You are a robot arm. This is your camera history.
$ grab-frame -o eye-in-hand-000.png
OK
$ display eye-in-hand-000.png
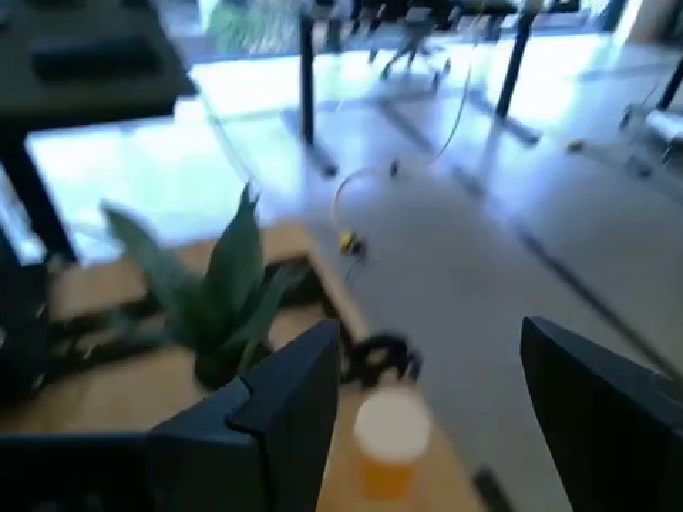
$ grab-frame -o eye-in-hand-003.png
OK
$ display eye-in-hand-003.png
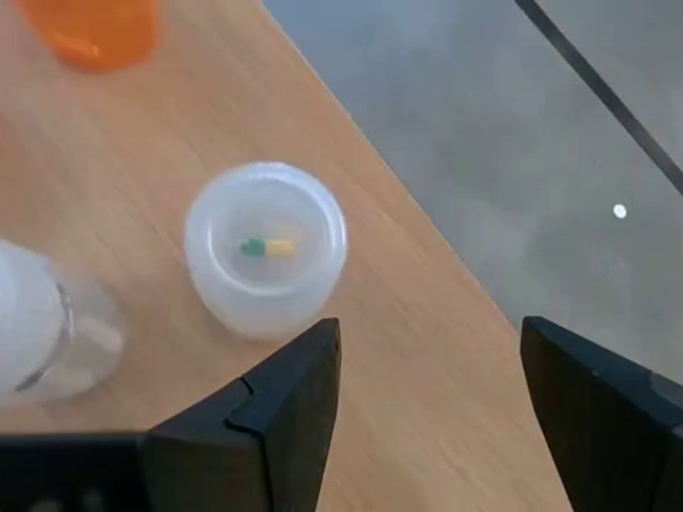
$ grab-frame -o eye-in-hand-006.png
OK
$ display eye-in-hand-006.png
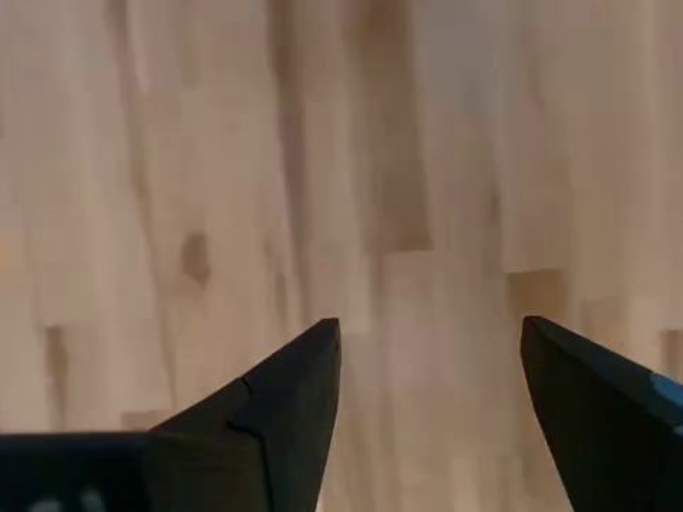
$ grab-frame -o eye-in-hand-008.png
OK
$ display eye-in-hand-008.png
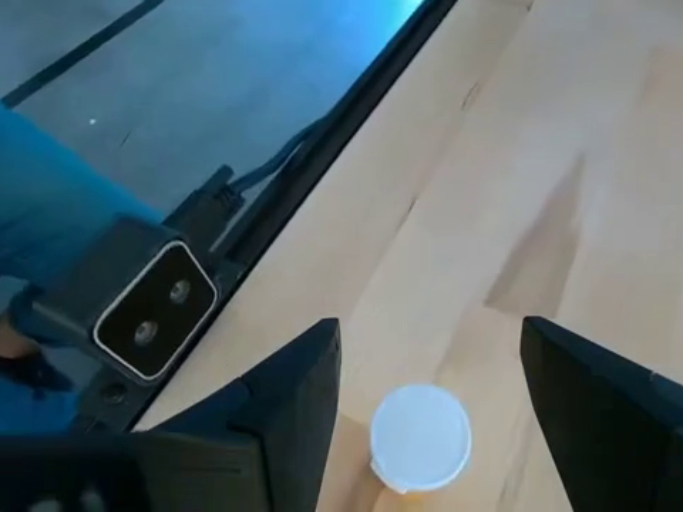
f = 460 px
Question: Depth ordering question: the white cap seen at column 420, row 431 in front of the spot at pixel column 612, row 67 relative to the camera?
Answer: Yep

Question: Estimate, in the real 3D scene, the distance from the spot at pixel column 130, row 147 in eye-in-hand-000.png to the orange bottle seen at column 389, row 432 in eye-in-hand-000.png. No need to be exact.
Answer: 2.6 m

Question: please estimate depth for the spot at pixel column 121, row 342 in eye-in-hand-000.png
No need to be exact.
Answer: 0.6 m

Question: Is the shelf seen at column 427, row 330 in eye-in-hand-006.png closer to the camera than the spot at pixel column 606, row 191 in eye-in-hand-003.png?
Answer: Yep

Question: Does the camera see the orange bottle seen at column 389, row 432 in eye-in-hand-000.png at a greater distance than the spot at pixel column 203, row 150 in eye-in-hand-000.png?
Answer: Nope

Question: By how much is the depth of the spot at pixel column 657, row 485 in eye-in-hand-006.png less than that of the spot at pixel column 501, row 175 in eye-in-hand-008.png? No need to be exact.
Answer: 0.2 m

